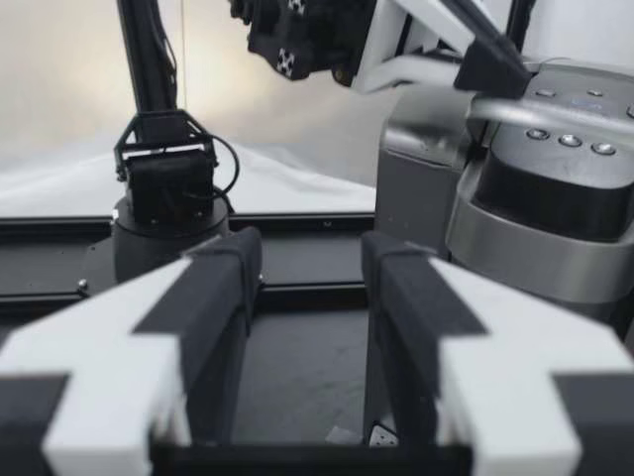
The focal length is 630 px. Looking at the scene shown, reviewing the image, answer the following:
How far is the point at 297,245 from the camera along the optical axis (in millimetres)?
841

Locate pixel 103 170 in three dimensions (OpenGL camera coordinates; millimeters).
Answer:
(-326, 119, -977)

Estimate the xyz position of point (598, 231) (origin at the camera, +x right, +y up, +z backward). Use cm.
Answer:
(12.7, 0.7, -28.1)

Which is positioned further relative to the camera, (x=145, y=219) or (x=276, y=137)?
(x=276, y=137)

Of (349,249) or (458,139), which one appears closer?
(458,139)

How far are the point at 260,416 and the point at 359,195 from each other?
0.506m

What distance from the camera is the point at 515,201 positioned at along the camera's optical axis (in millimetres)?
295

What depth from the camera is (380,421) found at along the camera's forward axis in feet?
1.745

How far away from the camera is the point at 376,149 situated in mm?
1041

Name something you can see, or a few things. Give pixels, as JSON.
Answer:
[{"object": "coffee machine", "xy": [535, 188]}]

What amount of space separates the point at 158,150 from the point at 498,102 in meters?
0.399

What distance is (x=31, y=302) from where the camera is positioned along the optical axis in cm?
66.2

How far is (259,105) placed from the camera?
1.040 meters

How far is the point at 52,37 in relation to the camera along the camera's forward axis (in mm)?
900

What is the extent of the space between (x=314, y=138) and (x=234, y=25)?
8.60 inches

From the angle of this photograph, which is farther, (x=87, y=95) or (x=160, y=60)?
(x=87, y=95)

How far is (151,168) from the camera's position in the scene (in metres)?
0.611

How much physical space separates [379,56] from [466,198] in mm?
93
